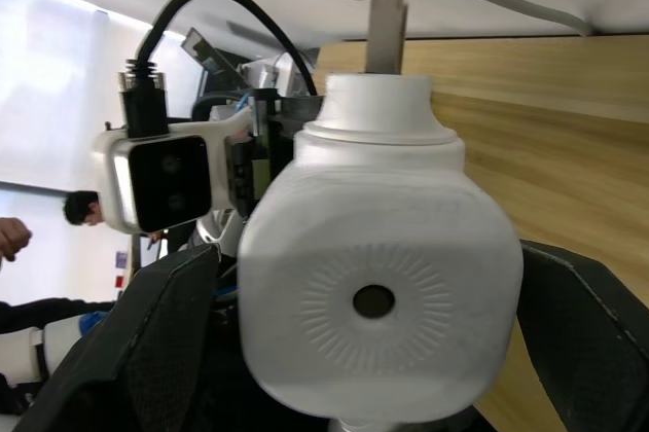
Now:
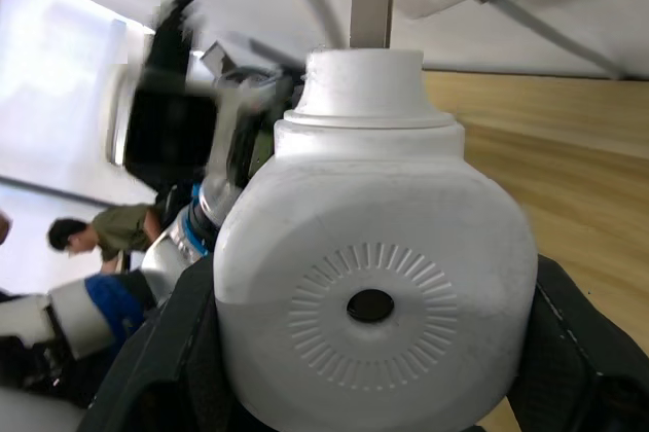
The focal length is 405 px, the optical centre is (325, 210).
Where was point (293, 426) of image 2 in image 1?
on the gripper
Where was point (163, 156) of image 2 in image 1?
moved
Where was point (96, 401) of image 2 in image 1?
on the gripper
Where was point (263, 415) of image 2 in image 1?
on the gripper
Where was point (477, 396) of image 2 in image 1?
on the gripper
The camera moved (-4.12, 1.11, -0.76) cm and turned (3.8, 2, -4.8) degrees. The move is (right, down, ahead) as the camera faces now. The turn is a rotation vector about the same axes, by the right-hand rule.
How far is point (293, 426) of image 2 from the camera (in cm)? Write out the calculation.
Match in image 1: it moves with the camera, so can't triangulate
Depth by eye ≈ 8.0 cm
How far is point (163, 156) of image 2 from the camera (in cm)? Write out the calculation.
Match in image 1: it moved, so can't triangulate
Depth by eye ≈ 18.2 cm
